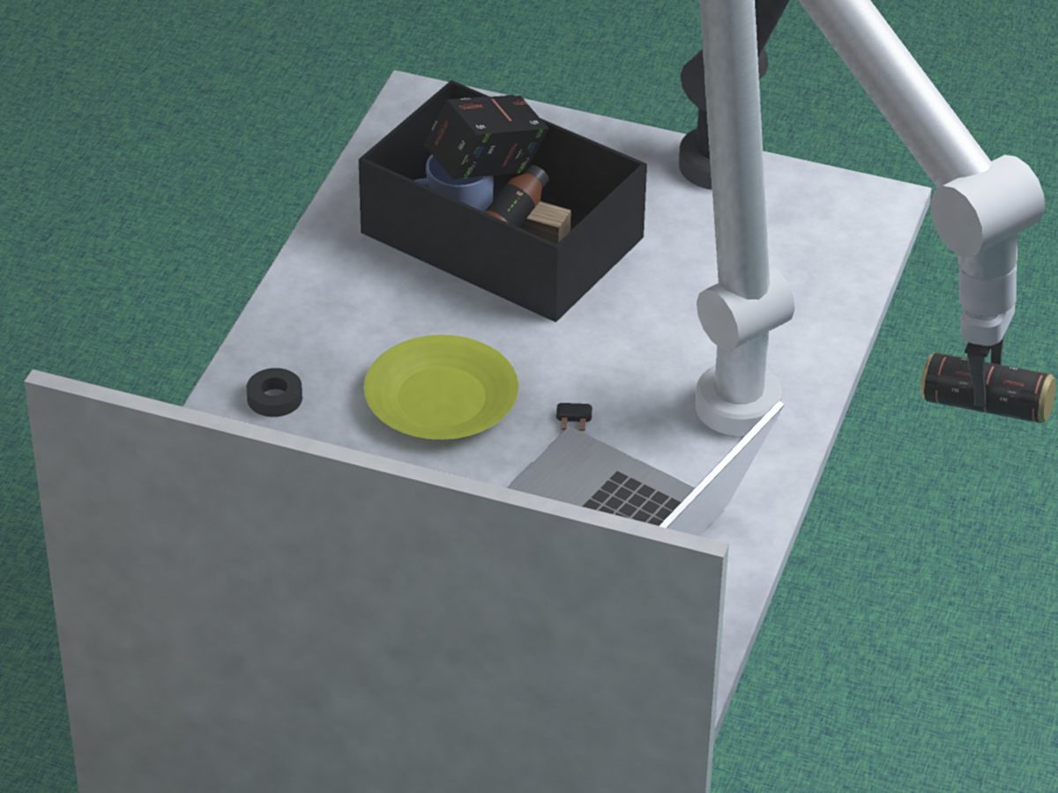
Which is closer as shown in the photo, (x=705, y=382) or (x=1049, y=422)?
(x=705, y=382)

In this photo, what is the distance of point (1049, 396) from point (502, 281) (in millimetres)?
848

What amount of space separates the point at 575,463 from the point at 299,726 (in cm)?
45.1

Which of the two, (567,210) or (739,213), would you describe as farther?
(567,210)

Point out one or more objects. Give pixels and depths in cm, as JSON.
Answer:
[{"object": "bottle", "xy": [519, 196], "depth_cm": 393.5}]

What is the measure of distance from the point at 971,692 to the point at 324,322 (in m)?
1.288

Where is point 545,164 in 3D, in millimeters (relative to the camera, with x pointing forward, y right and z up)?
(4039, 21, 297)

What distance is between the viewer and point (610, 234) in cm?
392.9

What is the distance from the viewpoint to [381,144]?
396.1 cm

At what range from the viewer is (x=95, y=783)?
3.756m

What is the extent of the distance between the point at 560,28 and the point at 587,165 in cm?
188.6

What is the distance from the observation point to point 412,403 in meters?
3.781

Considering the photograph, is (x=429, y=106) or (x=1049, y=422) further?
(x=1049, y=422)

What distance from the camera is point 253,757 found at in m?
3.618

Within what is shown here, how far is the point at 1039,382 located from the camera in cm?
329.5

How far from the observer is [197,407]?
12.392 ft

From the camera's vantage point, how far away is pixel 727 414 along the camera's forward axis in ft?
12.233

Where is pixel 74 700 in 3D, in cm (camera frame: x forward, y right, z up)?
(366.1, -52.7, -35.2)
